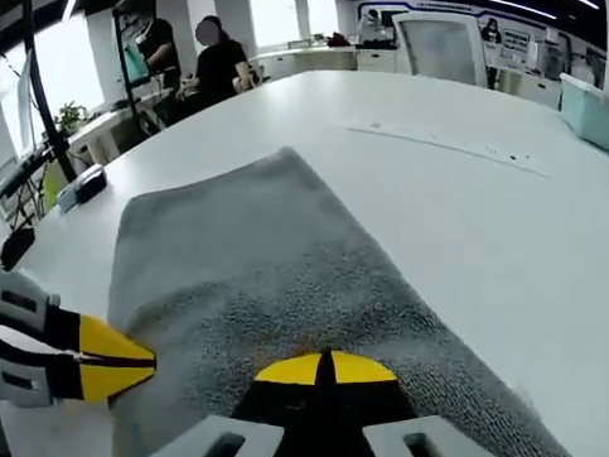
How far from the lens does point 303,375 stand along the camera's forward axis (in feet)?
0.28

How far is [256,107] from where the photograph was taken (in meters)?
0.53

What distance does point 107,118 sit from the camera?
1.49 m

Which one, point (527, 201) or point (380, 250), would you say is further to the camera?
point (527, 201)

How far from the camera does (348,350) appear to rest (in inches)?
4.54

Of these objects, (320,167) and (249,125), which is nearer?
(320,167)

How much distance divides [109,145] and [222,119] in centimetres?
232.2

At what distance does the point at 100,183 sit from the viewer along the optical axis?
1.122ft

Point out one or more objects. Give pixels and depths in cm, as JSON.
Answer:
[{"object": "towel", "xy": [278, 294], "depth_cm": 14.2}, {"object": "white table", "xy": [504, 269], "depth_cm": 14.3}]

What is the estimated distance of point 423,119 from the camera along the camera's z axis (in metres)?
0.38

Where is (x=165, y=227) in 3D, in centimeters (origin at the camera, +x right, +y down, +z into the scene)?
(-11.5, -0.1, 20.1)

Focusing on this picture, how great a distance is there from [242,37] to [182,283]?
436.0 cm

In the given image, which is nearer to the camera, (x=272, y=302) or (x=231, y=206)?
(x=272, y=302)

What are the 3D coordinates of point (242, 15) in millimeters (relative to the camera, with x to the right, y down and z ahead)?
(-987, -3240, 3030)

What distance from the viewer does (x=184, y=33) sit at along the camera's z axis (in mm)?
3148

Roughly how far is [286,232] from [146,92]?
7.260 ft

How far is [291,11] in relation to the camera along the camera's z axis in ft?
13.95

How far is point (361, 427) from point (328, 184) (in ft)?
0.69
